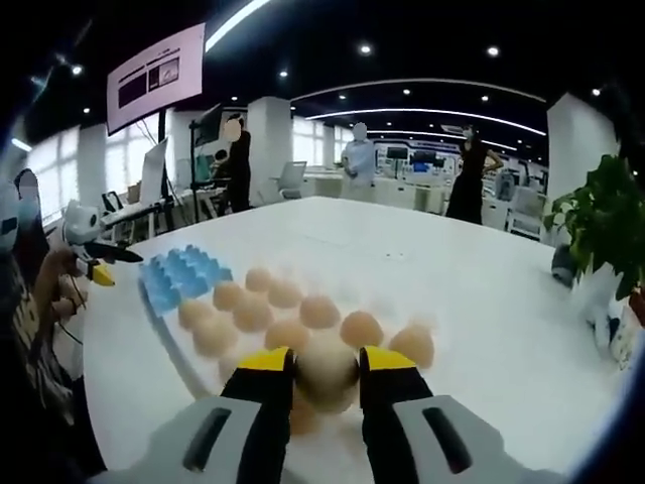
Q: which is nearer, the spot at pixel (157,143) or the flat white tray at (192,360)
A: The flat white tray at (192,360)
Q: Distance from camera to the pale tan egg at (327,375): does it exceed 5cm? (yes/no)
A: Yes
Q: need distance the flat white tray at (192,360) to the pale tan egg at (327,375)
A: 14.5cm
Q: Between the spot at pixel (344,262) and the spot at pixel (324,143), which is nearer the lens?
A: The spot at pixel (344,262)
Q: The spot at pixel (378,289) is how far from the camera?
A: 33.4cm
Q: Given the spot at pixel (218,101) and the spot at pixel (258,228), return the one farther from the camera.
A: The spot at pixel (218,101)
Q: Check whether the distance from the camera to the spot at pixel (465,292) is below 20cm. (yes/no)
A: No
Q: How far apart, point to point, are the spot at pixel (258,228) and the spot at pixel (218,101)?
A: 466.1cm
